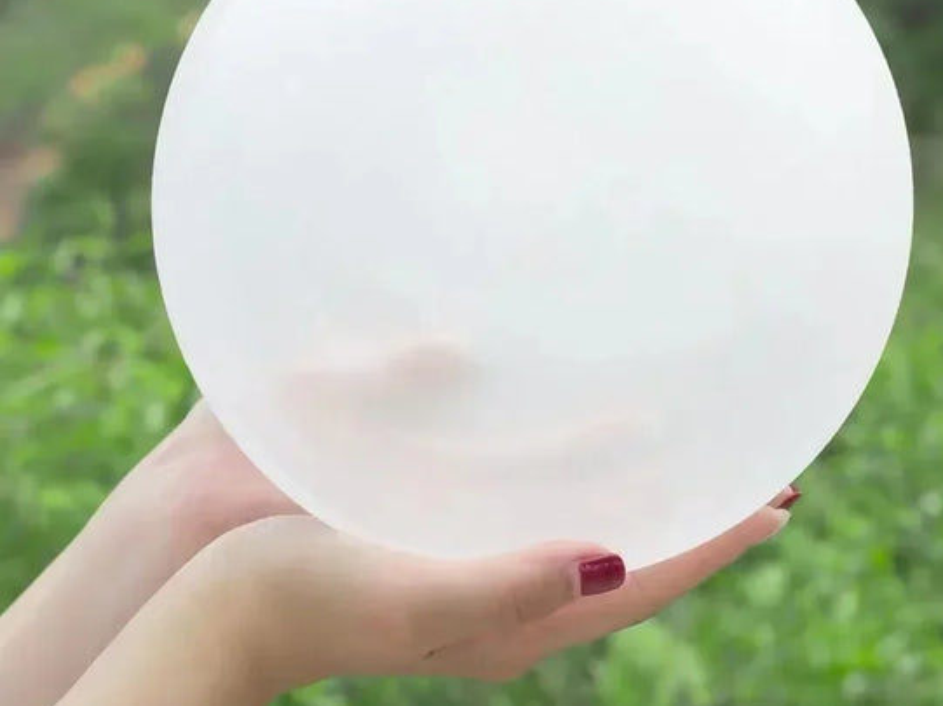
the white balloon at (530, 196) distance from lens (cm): 78.2
